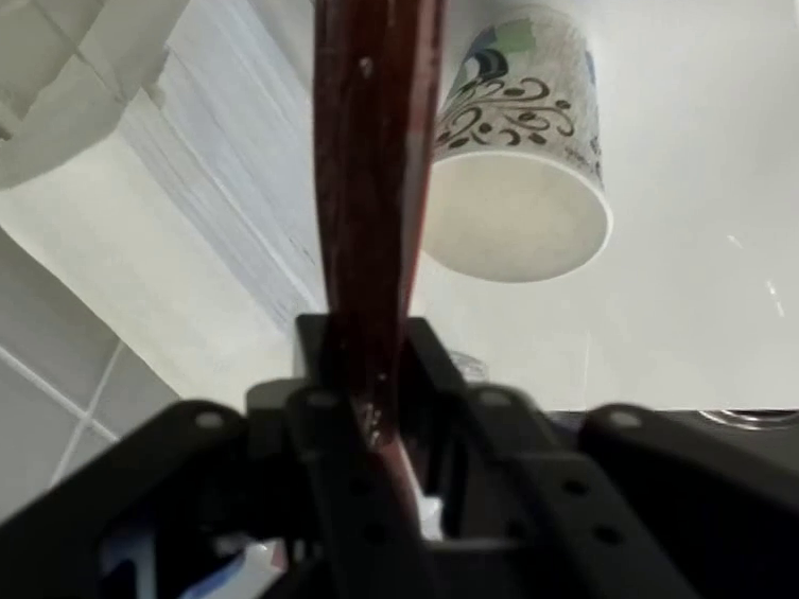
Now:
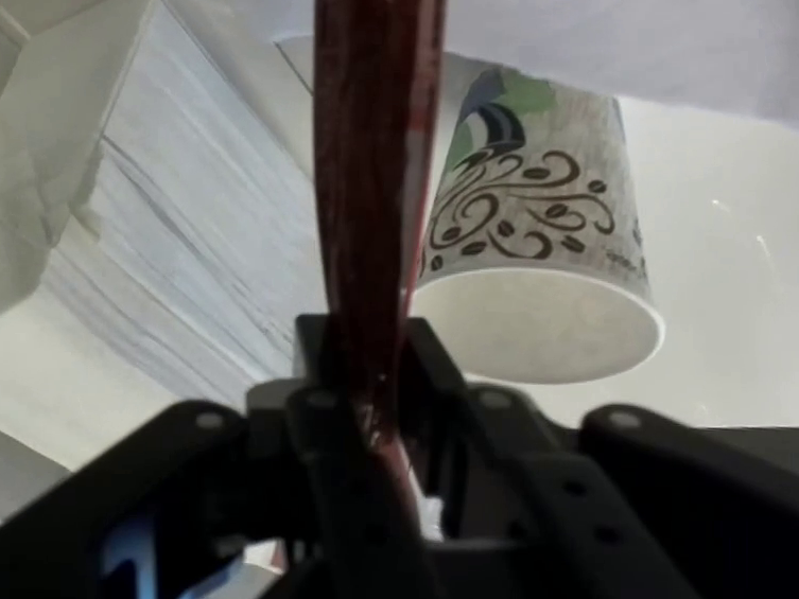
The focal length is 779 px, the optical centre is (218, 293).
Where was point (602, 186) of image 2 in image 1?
[567, 104]
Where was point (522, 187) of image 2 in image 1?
[502, 101]
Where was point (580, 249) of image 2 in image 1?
[543, 142]
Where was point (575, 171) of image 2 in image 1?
[546, 92]
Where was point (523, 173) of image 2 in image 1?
[504, 92]
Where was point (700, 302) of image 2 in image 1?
[676, 268]
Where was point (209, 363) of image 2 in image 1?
[240, 237]
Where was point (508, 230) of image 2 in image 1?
[487, 129]
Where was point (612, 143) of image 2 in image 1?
[580, 79]
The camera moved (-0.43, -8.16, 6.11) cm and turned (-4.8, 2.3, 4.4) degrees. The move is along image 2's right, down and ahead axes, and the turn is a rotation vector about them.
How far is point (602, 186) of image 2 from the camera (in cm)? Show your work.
In image 1: (567, 104)
Lens distortion: small
With the camera's turn undone = (567, 104) rotated by (4.8, -2.3, -4.4) degrees = (520, 12)
Shift in y = 12 − 186 = -174 px
Pixels from centre = 12 − 293 = -281 px
Depth = (focal length × move down − pixels from centre × move ahead) / shift = (779 × (-8.16) − (-281) × 6.11) / (-174) = (-6356.64 − (-1716.91)) / (-174) = -4639.73 / (-174) = 26.7 cm
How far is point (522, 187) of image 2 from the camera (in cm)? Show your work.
In image 1: (502, 101)
Lens distortion: small
With the camera's turn undone = (502, 101) rotated by (4.8, -2.3, -4.4) degrees = (456, 13)
Shift in y = 13 − 187 = -174 px
Pixels from centre = 13 − 293 = -280 px
Depth = (focal length × move down − pixels from centre × move ahead) / shift = (779 × (-8.16) − (-280) × 6.11) / (-174) = (-6356.64 − (-1710.8)) / (-174) = -4645.84 / (-174) = 26.7 cm
